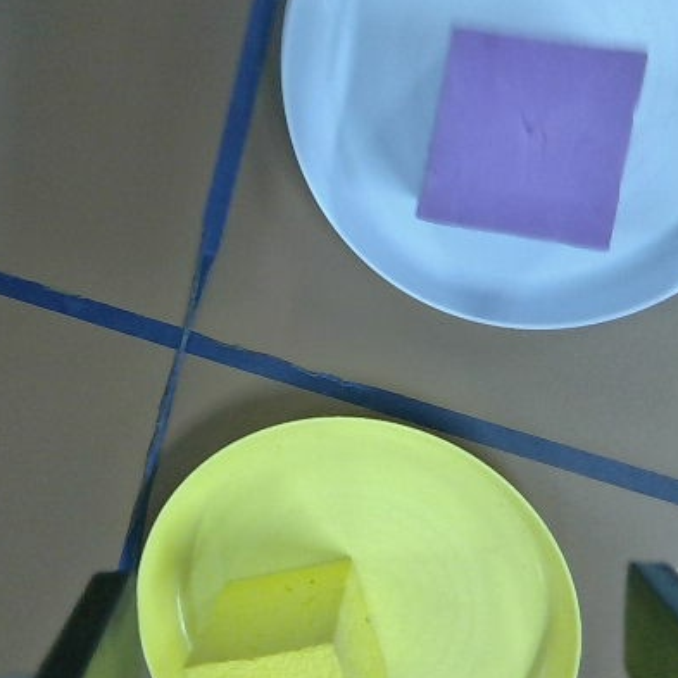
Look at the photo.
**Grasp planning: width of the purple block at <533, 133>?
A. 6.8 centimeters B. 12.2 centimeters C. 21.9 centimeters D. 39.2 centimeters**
A

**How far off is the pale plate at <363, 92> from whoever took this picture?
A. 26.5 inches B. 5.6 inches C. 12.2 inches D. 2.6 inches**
C

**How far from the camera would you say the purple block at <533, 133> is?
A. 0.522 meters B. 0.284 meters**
B

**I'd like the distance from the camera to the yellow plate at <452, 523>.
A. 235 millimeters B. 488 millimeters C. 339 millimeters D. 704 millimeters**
C

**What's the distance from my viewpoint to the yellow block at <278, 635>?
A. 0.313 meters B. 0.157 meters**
A

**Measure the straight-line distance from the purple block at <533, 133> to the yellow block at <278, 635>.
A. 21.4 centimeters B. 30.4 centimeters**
A

